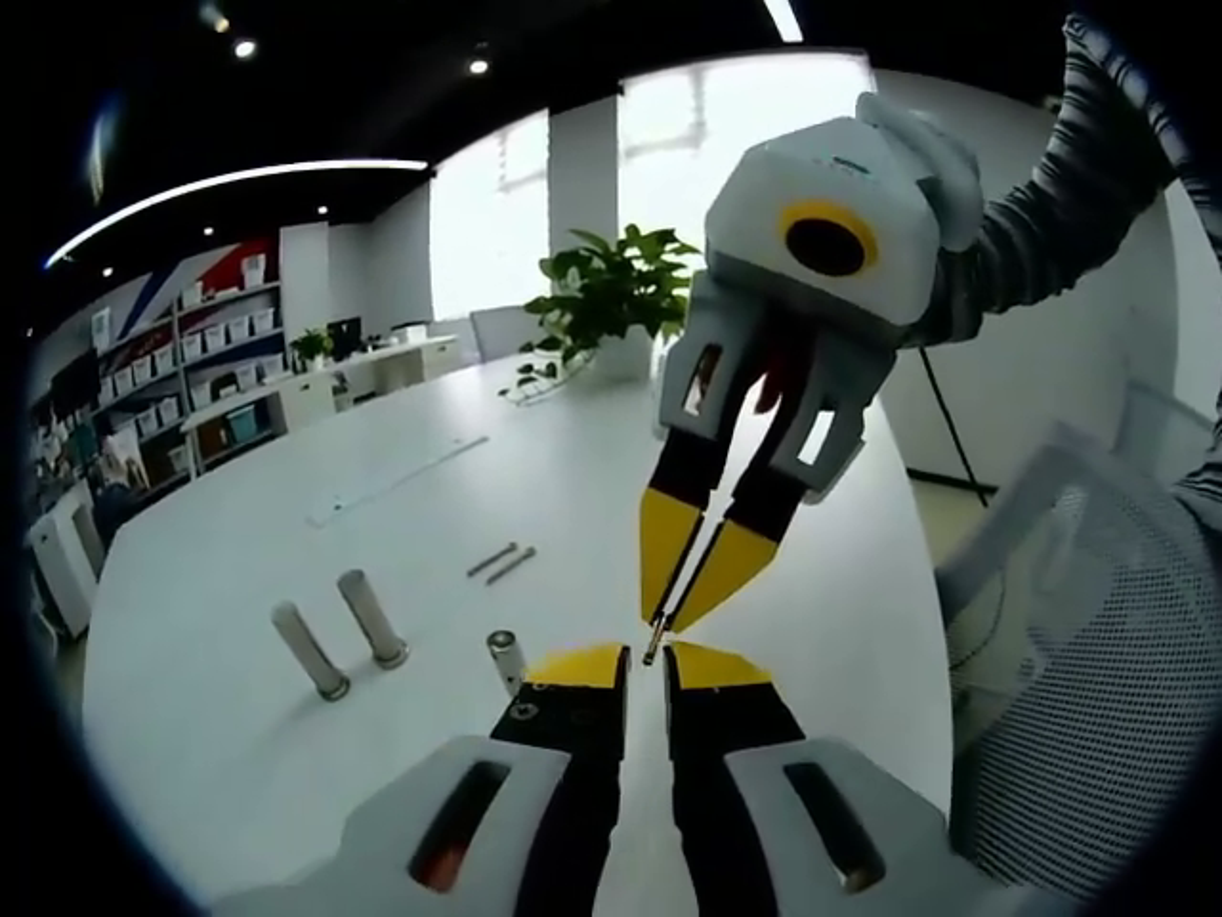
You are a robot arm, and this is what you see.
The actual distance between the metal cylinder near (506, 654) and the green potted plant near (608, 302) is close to 76 cm.
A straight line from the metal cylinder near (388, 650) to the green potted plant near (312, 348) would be 322 cm long.
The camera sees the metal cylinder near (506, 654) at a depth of 15 cm.
